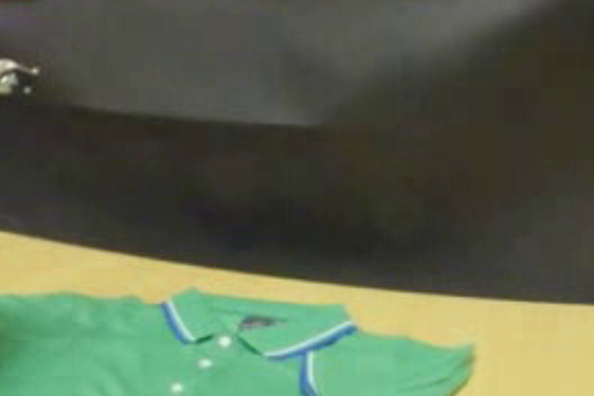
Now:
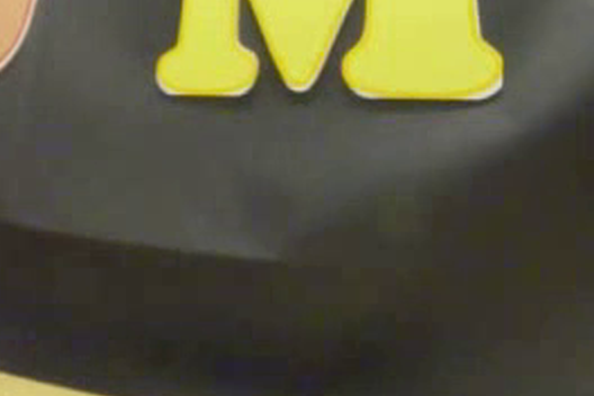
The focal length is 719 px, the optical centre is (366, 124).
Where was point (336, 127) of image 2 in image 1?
[368, 9]
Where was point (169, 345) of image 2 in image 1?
[223, 211]
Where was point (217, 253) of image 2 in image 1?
[265, 125]
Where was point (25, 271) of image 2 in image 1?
[96, 151]
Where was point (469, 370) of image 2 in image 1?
[484, 229]
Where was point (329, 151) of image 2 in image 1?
[363, 30]
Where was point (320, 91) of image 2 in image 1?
out of view
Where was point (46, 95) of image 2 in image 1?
out of view
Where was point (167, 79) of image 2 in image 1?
out of view
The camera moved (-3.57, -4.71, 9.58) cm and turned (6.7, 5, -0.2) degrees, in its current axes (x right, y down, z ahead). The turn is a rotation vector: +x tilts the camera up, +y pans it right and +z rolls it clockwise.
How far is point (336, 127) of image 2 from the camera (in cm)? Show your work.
Same point in image 1: (368, 9)
Lens distortion: too large to triangulate
Depth ≈ 64.6 cm
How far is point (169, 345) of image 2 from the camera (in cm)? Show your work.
Same point in image 1: (223, 211)
Lens distortion: too large to triangulate
Depth ≈ 67.4 cm
